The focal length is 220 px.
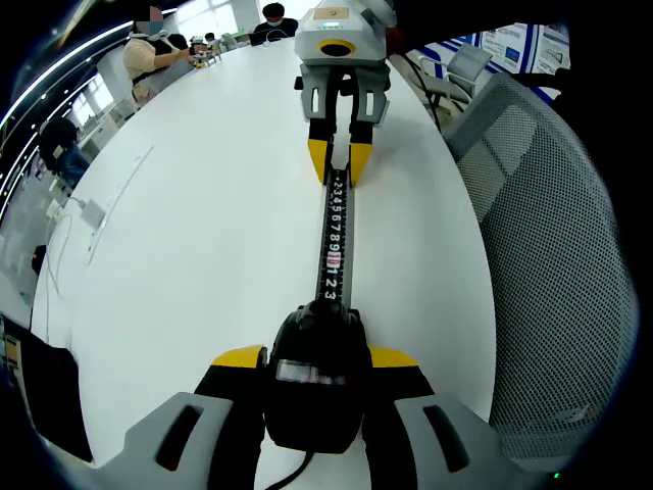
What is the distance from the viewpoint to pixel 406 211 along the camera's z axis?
21.0 centimetres

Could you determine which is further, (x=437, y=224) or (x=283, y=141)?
(x=283, y=141)

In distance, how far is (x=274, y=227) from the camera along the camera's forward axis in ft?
0.692

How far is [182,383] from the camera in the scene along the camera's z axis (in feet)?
0.467

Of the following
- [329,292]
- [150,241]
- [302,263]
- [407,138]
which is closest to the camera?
[329,292]

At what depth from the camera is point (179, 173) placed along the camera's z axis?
278mm

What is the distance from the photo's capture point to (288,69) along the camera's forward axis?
0.477 meters

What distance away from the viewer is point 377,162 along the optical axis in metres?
0.244

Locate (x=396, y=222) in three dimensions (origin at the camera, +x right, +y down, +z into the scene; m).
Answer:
(0.074, -0.027, 0.204)

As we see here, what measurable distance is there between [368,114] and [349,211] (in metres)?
0.100

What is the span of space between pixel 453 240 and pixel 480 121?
188 millimetres

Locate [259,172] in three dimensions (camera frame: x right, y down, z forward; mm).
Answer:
(-78, -97, 252)

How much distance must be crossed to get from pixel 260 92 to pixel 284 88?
57 millimetres

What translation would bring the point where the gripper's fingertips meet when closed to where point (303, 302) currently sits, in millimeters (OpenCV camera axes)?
(-19, -14, 60)

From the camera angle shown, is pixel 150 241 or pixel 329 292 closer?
pixel 329 292

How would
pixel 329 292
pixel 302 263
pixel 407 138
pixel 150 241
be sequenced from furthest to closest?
pixel 407 138 → pixel 150 241 → pixel 302 263 → pixel 329 292

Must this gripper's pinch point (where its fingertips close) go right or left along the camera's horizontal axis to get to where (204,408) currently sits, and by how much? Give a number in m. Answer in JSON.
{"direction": "left", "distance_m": 0.043}

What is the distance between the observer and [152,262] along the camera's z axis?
204 mm

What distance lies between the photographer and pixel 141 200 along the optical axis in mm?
263

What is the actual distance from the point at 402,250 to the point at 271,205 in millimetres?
141

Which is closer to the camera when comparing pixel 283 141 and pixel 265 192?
pixel 265 192

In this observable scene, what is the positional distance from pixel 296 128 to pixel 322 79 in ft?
0.454

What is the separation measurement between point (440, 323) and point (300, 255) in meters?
0.139

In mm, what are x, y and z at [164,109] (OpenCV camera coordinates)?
(-564, -501, 498)

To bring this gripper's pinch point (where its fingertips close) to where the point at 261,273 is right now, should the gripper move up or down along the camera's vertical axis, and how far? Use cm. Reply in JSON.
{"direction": "up", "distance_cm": 3.7}

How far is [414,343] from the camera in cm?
15.3

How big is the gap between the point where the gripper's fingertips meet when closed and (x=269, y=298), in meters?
0.081
